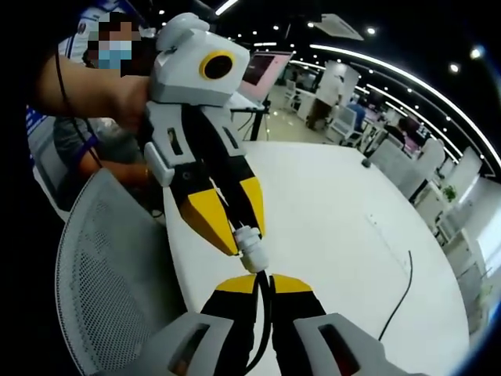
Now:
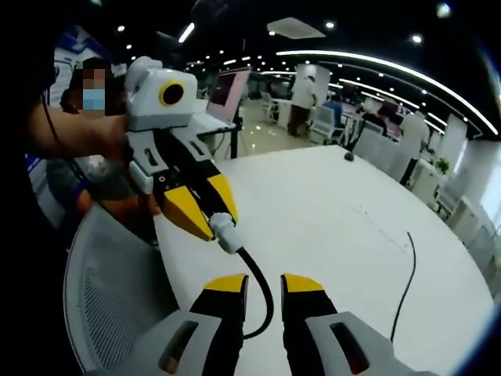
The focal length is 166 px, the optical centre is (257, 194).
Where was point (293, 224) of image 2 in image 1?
[308, 221]
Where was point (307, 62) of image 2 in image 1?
[338, 60]
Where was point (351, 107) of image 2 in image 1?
[373, 114]
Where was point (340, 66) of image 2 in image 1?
[370, 72]
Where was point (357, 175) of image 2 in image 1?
[371, 183]
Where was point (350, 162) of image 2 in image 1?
[366, 169]
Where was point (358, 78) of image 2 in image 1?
[385, 88]
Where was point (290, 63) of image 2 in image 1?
[321, 57]
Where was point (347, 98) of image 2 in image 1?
[371, 104]
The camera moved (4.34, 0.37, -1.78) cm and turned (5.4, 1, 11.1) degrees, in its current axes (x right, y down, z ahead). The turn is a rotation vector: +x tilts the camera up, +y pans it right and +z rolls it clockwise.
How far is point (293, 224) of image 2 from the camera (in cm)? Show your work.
Match in image 1: (308, 221)
Lens distortion: small
Corrected for the turn = (308, 221) rotated by (-5.4, -1, -11.1) degrees = (312, 227)
Shift in x = 312 − 293 = 19 px
Pixels from centre = 312 − 257 = 55 px
Depth = (focal length × move right − pixels from centre × move ahead) / shift = (166 × 4.34 − 55 × (-1.78)) / 19 = (720.44 − (-97.9)) / 19 = 818.34 / 19 = 43.1 cm
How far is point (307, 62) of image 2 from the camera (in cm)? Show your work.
Match in image 1: (338, 60)
Lens distortion: too large to triangulate
Depth ≈ 405.8 cm
